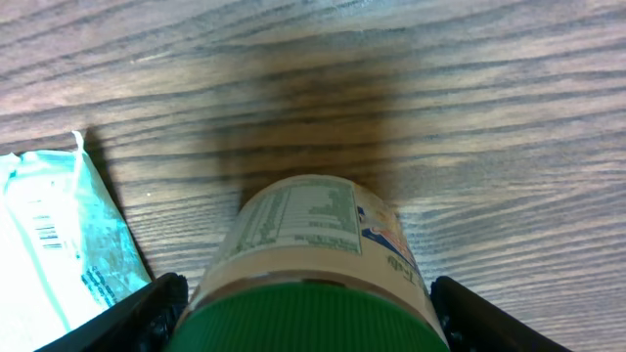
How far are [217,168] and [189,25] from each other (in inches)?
1.94

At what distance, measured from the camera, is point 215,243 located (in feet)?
0.429

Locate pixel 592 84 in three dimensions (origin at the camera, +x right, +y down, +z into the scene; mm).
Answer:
(92, -29, 102)

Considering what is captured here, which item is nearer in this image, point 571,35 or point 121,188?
point 571,35

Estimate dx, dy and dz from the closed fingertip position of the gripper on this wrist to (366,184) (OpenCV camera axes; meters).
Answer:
(0.021, -0.031, 0.024)

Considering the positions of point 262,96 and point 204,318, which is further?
point 262,96

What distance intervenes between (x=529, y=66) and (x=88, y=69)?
14.8 cm

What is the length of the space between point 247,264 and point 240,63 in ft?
0.225

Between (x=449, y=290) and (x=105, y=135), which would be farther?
(x=105, y=135)

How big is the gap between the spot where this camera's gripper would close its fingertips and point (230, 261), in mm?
32

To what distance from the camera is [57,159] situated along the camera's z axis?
0.115 m

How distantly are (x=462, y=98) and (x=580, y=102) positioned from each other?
0.128 feet

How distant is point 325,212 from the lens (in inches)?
3.30

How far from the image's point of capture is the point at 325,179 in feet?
0.367

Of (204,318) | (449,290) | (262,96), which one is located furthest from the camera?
(262,96)

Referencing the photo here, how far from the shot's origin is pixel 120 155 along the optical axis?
0.392 ft

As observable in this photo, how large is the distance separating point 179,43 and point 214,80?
0.016 meters

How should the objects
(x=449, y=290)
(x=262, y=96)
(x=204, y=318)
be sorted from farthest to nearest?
(x=262, y=96) → (x=449, y=290) → (x=204, y=318)

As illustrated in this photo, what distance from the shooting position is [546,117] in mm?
107

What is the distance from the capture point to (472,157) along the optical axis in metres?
0.113

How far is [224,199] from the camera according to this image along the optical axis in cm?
12.4

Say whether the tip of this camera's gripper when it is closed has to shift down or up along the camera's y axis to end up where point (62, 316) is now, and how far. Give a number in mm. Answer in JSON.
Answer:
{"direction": "down", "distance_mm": 19}

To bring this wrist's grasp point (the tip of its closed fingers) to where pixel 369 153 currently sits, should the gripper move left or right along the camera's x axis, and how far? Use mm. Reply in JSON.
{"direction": "right", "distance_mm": 21}

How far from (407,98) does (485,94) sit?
0.026 metres

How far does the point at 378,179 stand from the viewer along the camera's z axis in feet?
0.385

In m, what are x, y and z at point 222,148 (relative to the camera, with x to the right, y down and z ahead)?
(-0.032, -0.010, 0.116)

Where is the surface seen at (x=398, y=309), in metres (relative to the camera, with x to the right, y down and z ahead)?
(0.017, 0.026, 0.061)
